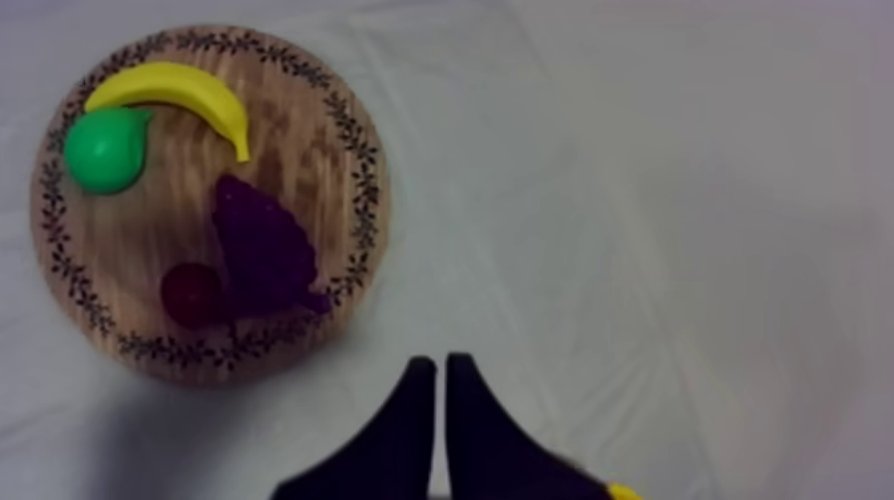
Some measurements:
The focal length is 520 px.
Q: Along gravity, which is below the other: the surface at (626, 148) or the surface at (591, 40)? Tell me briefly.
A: Of the surface at (626, 148) and the surface at (591, 40), the surface at (626, 148) is lower.
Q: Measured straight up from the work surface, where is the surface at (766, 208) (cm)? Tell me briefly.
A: Measured up from the work surface, the surface at (766, 208) is at 16.5 centimetres.
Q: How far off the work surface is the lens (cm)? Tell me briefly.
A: The lens's height over the work surface is 40.8 centimetres.
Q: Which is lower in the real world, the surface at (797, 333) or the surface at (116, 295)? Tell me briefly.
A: Of the surface at (797, 333) and the surface at (116, 295), the surface at (116, 295) is lower.
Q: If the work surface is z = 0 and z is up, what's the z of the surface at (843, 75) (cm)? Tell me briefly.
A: The surface at (843, 75) is 29.1 centimetres above the work surface.
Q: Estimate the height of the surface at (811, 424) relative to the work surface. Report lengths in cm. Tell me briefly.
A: The surface at (811, 424) is 15.5 centimetres above the work surface.
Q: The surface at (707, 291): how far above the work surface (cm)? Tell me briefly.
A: The surface at (707, 291) is 6.9 centimetres above the work surface.
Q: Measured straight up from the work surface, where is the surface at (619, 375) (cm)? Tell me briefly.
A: Relative to the work surface, the height of the surface at (619, 375) is 0.0 centimetres.
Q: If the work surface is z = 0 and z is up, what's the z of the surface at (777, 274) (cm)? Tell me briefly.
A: The surface at (777, 274) is 15.4 centimetres above the work surface.
